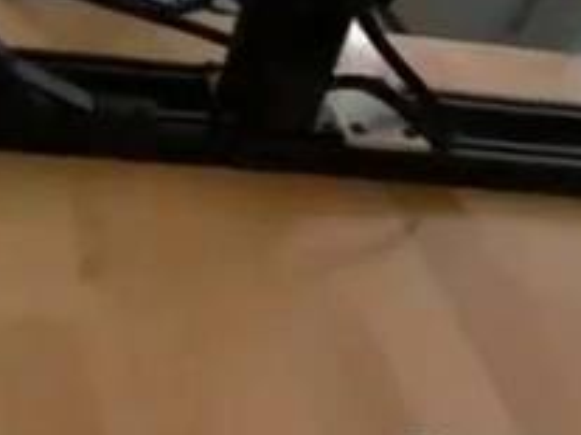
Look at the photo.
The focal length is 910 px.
(1) Does point x=239, y=172 appear deeper in the image than point x=338, y=307?
Solution: Yes
(2) Note to self: check how much farther point x=475, y=158 is from the camera than point x=265, y=282. (Unit: centimetres) Digits only.
Solution: 12.5
(3) Next: point x=484, y=127 or point x=304, y=377, which is closer to the camera?
Solution: point x=304, y=377
(4) How far off is point x=290, y=326 from whoever took this picture? (Unit: centimetres) Digits only.
Solution: 40.5
(5) distance point x=484, y=127 and point x=475, y=158
(Unit: centimetres) Digits only.
Solution: 6.3
